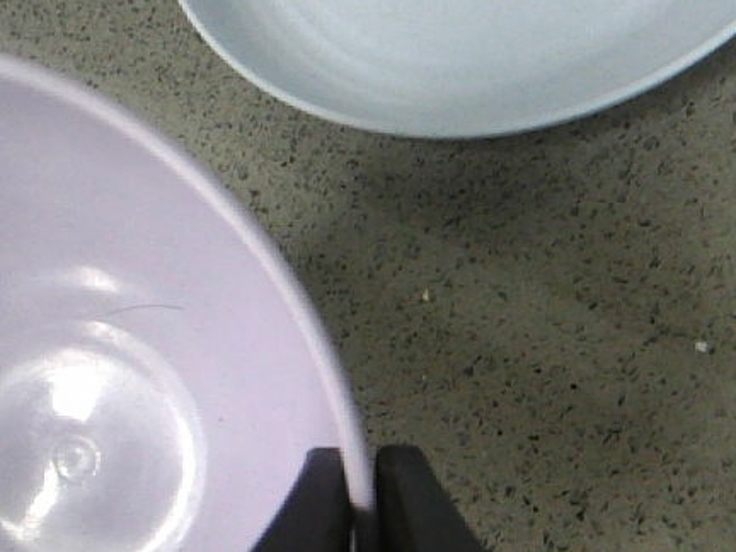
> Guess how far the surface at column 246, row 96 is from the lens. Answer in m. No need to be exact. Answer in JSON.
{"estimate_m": 0.29}
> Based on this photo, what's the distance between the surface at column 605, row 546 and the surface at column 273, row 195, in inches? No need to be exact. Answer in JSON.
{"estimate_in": 6}
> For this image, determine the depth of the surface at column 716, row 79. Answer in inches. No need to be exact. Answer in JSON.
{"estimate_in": 10}
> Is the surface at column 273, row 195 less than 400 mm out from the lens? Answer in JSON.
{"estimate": true}
